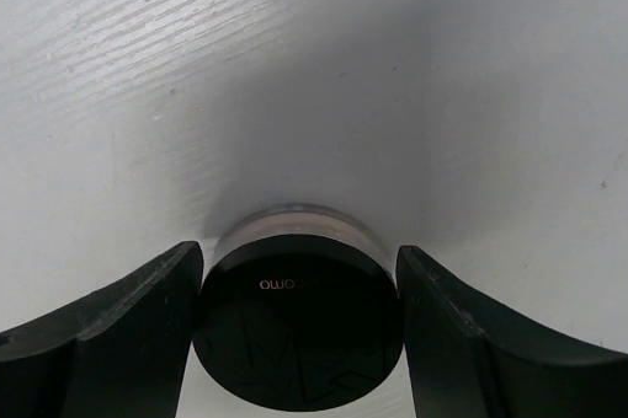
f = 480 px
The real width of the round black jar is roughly 5.8 cm.
